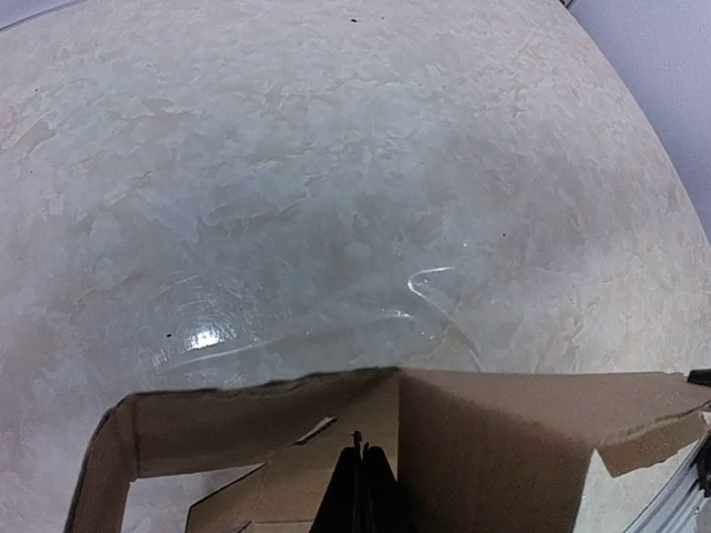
Q1. How much depth separates pixel (314, 385) from pixel (170, 57), in cm? Roughly is fine.
A1. 5

Q2. Estimate the camera's range to pixel (444, 210). Give it in cm. Roughly is fine.
A2. 30

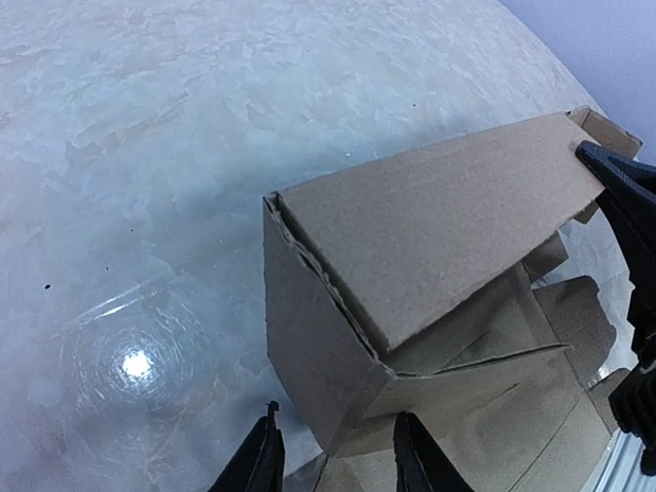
Q3. How much depth separates pixel (174, 119) from pixel (346, 142), in cm? Roughly is fine.
A3. 3

Q4. Estimate the camera's range to pixel (213, 85). Give it in cm. Roughly is fine.
A4. 21

